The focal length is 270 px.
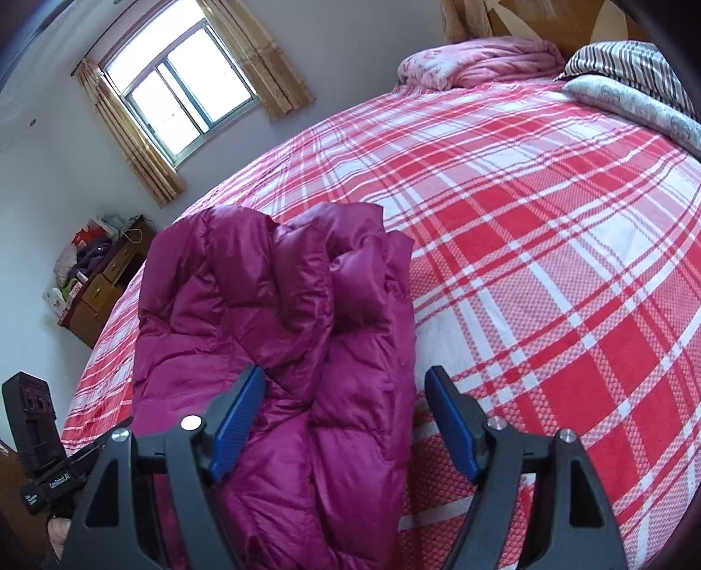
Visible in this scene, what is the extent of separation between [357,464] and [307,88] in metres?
2.078

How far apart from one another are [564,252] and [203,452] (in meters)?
0.209

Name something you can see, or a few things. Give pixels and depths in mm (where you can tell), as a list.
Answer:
- striped pillow (631, 66)
- wooden dresser (101, 290)
- crumpled pink floral quilt (482, 62)
- window (184, 92)
- bed (548, 272): 127 mm

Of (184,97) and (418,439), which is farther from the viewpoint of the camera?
(184,97)

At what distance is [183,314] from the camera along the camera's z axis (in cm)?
14.0

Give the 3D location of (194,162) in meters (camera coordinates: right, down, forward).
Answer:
(-1.218, -1.128, 1.797)

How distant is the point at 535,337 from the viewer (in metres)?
0.110

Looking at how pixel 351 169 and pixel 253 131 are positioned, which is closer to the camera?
pixel 351 169

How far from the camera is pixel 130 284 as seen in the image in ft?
2.780

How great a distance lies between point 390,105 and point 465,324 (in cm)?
81.0

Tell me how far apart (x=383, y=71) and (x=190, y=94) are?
4.962ft

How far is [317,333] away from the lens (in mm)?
125

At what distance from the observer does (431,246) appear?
0.192 meters

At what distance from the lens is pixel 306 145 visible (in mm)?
720

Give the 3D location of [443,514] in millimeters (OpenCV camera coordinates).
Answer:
(43, 91, 81)

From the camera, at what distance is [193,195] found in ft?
6.515

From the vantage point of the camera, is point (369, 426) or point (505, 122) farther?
point (505, 122)

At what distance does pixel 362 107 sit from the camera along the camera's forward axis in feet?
2.847
